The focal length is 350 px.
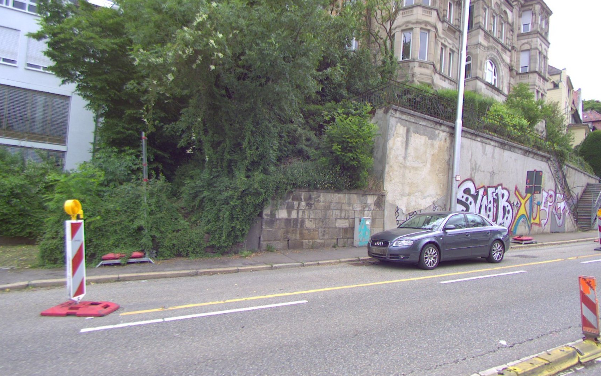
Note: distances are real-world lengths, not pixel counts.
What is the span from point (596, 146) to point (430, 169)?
93.3 ft

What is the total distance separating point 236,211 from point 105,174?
463 cm

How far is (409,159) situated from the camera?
13214 mm

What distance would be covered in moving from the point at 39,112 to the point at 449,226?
814 inches

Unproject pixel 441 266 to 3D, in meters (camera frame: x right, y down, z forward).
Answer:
(3.44, 1.85, 8.51)

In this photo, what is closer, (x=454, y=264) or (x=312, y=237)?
(x=454, y=264)

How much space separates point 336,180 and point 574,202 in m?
24.8

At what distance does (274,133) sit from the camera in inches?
531

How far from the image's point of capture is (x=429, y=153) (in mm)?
13793

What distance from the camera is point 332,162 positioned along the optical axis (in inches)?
459

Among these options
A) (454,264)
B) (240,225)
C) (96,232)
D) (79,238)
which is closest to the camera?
(79,238)

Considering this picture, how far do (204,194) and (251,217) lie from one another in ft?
4.95

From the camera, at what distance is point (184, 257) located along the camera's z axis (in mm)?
8785

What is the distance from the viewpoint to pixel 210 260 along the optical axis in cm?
849

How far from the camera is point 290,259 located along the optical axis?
899 cm

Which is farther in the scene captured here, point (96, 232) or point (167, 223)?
point (167, 223)

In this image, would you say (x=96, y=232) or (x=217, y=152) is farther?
(x=217, y=152)

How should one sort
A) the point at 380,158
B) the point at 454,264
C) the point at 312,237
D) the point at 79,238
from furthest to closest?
1. the point at 380,158
2. the point at 312,237
3. the point at 454,264
4. the point at 79,238

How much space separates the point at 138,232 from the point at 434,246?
7495mm

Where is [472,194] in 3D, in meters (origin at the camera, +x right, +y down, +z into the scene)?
(7.46, 0.26, 15.20)

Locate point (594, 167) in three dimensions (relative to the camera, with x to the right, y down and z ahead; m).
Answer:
(26.73, -1.76, 32.16)

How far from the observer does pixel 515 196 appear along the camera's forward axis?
57.6 feet

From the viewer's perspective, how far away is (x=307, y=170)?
1102 centimetres
